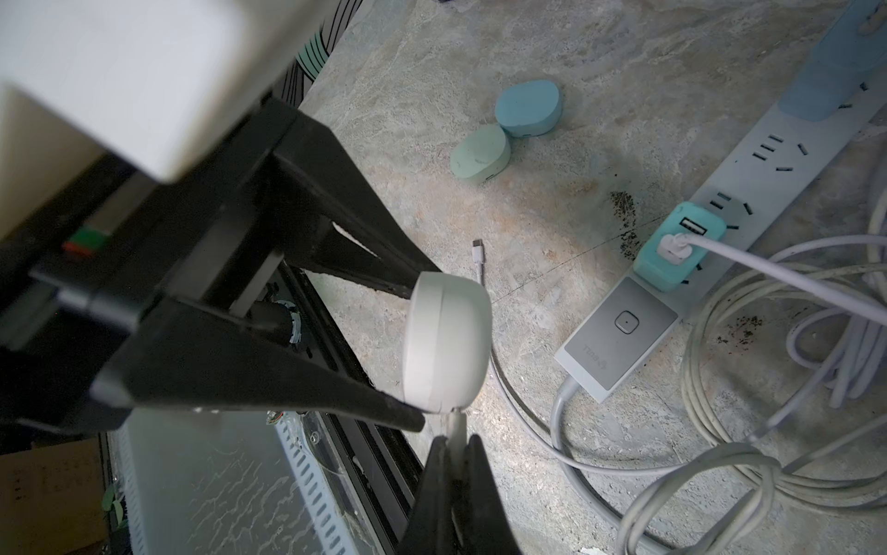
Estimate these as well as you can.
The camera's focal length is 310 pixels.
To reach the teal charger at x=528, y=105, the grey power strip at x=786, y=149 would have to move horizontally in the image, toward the left.
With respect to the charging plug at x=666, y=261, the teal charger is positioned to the left in the frame.
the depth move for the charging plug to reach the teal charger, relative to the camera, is farther
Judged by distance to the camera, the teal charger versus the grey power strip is farther.
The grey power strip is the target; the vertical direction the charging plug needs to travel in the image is up.
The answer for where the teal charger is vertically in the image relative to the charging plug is up.
